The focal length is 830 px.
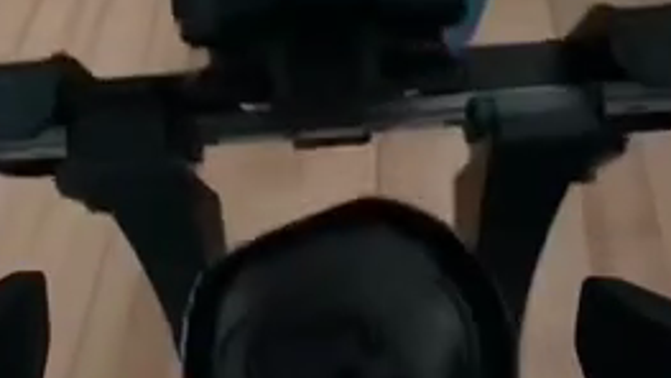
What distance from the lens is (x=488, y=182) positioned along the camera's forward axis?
0.593 feet

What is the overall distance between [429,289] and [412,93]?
0.199ft

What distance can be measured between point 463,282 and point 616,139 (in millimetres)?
56

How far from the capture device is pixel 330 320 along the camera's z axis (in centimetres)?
13.8

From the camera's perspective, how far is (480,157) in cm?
18.6

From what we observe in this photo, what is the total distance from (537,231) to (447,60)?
0.139 ft

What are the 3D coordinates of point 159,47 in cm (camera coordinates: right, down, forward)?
(-12.9, -10.3, 59.2)

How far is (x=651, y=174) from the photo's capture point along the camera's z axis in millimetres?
586

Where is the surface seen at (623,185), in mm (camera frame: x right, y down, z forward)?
(193, -3, 577)

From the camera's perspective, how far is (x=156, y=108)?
0.184 meters

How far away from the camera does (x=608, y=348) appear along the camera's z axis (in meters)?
0.105

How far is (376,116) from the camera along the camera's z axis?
0.190 m

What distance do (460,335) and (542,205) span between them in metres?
0.054

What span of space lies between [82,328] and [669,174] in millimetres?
404

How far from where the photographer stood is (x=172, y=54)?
1.929 feet

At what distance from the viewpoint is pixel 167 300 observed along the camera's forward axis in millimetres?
194

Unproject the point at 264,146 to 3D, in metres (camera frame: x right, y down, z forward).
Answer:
(-0.049, -0.028, 0.548)
